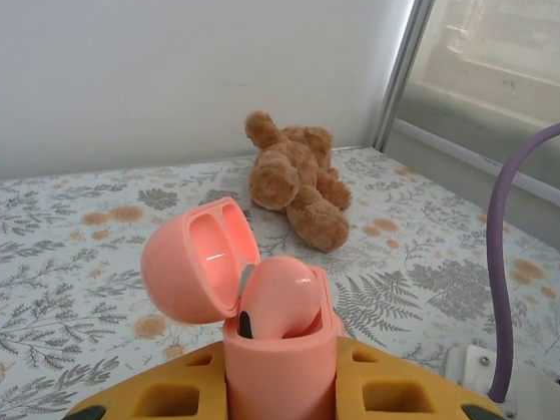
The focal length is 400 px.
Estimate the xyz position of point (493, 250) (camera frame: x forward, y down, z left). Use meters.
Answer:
(0.193, 0.020, -0.104)

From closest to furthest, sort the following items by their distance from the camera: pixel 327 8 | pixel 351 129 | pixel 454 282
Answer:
pixel 454 282, pixel 327 8, pixel 351 129

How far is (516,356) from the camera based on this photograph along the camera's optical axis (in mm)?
427

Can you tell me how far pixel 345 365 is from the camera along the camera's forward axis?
7.8 cm

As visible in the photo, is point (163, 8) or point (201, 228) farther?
point (163, 8)

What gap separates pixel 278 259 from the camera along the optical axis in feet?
0.25

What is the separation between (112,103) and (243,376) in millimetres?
650

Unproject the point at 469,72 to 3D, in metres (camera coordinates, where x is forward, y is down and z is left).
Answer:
(0.854, -0.296, -0.408)

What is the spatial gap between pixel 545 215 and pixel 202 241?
0.88 metres

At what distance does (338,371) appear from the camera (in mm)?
77

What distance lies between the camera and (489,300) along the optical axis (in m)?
0.51

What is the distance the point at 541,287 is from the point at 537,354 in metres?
0.16

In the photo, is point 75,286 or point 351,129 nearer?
point 75,286

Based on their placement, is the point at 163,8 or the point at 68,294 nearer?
the point at 68,294

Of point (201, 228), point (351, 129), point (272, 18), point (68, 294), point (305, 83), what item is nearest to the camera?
point (201, 228)

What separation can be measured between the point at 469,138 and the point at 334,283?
1.942 ft

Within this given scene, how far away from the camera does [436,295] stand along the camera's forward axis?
496mm

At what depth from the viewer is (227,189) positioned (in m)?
0.64

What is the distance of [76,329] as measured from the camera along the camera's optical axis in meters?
0.35

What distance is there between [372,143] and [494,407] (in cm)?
98.2

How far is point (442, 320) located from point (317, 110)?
1.850 ft

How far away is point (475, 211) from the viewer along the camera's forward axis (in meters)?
0.75

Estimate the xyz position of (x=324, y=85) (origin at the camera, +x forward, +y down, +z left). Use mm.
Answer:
(860, -270, -95)
